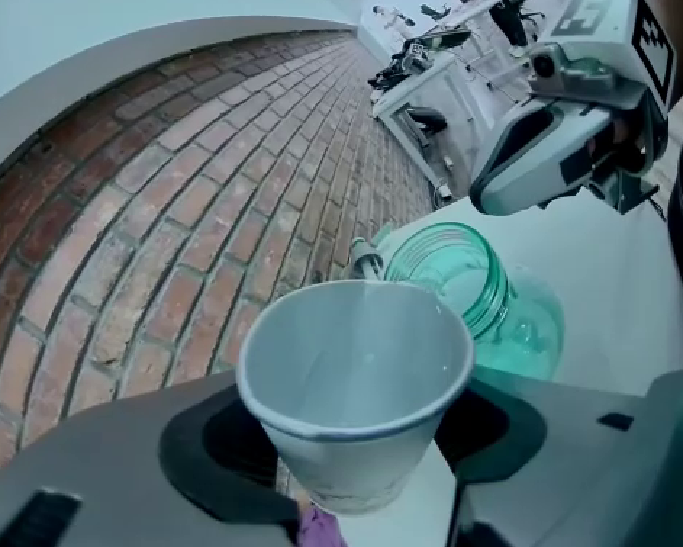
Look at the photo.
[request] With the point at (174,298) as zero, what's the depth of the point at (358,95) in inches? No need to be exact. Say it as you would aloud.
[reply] Thirty-five inches
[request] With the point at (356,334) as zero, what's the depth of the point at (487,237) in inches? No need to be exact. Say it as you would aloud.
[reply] Nine inches
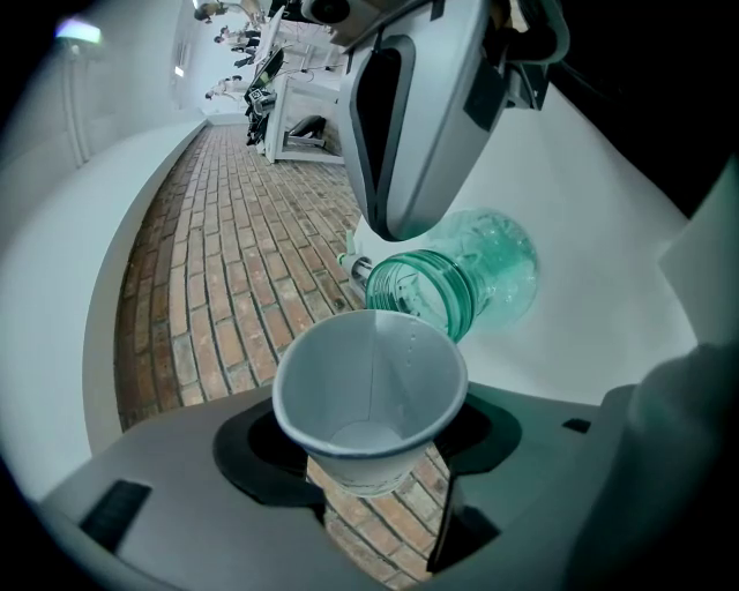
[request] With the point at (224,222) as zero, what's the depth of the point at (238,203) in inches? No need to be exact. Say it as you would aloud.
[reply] Four inches
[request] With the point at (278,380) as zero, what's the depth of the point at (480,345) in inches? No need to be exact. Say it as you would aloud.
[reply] Nine inches
